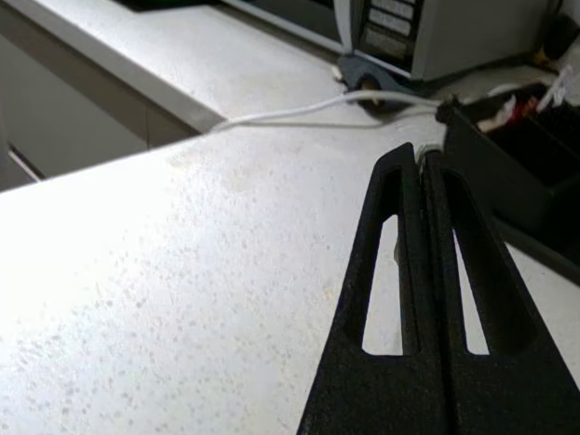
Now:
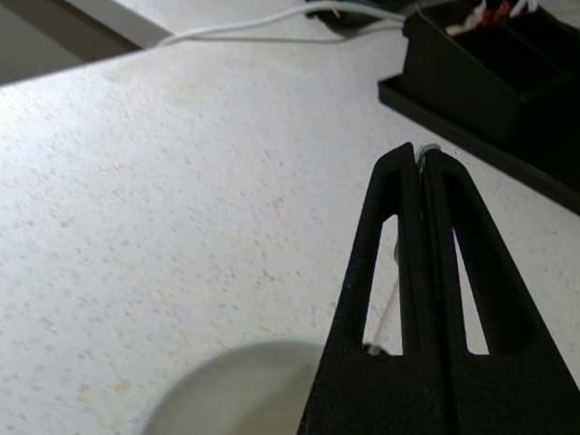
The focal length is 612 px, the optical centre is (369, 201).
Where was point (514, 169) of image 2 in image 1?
[542, 255]
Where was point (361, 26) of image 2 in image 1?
[398, 111]
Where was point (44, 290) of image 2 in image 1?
[124, 367]
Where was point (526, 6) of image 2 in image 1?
[552, 101]
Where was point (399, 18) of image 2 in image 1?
[433, 104]
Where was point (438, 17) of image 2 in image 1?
[472, 113]
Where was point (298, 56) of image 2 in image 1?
[340, 141]
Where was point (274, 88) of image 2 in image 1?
[319, 173]
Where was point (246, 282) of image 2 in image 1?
[301, 363]
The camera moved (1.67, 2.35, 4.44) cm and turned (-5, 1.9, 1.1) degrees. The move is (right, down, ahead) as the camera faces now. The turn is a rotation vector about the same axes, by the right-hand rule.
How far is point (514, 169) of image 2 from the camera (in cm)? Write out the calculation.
Same point in image 1: (542, 255)
Lens distortion: small
With the camera's turn undone = (542, 255) rotated by (5, -1.9, -1.1) degrees = (520, 198)
Disparity in y = 198 - 169 = 29 px
Pixels from centre = 198 - 201 = -3 px
Depth = (focal length × move down - pixels from centre × move ahead) / disparity = (612 × 2.35 - (-3) × 4.44) / 29 = (1438.2 - (-13.32)) / 29 = 1451.52 / 29 = 50.1 cm
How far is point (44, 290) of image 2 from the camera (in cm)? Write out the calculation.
Same point in image 1: (124, 367)
Lens distortion: small
With the camera's turn undone = (124, 367) rotated by (5, -1.9, -1.1) degrees = (108, 318)
Disparity in x = 108 - 44 = 64 px
Pixels from centre = 108 - 369 = -261 px
Depth = (focal length × move right - pixels from centre × move ahead) / disparity = (612 × 1.67 - (-261) × 4.44) / 64 = (1022.04 - (-1158.84)) / 64 = 2180.88 / 64 = 34.1 cm
